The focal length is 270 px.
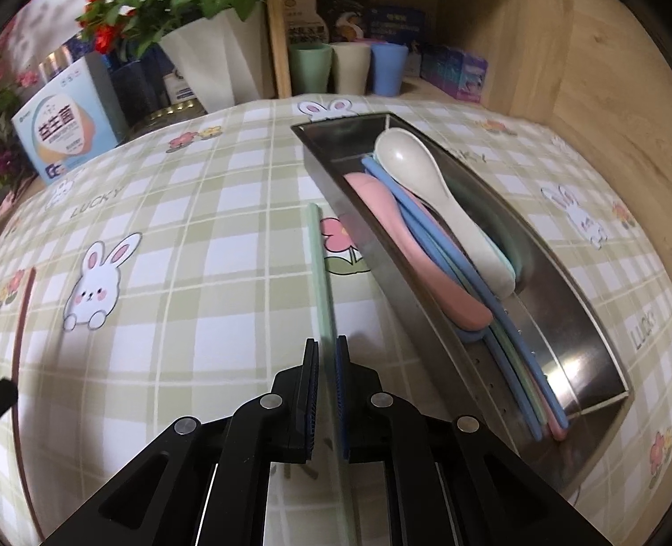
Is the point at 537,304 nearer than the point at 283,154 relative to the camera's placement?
Yes

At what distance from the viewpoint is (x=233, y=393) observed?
118mm

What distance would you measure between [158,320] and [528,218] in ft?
0.974

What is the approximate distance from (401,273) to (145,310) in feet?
0.508

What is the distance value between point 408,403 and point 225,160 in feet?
0.865

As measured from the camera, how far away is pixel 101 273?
0.533 feet

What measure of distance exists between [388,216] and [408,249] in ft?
0.082

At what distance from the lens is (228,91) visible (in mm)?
329

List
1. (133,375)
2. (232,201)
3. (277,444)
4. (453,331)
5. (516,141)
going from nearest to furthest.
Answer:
1. (277,444)
2. (453,331)
3. (133,375)
4. (232,201)
5. (516,141)

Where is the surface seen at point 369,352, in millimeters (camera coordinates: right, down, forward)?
(17, 39, 133)

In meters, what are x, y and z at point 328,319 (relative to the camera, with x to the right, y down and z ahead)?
(-0.004, 0.025, 0.143)

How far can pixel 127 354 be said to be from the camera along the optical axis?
12.6 cm

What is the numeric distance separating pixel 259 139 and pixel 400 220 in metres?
0.199

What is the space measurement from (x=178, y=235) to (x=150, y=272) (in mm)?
36

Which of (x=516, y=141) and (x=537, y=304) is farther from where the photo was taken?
(x=516, y=141)

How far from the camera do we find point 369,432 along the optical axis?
69mm

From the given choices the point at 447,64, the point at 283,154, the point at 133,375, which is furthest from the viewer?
the point at 447,64

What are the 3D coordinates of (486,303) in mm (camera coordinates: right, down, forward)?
(81, 16, 131)

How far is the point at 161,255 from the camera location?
0.561ft

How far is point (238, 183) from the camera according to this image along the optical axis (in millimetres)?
218

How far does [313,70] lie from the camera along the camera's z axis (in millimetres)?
335

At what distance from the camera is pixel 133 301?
0.485 ft
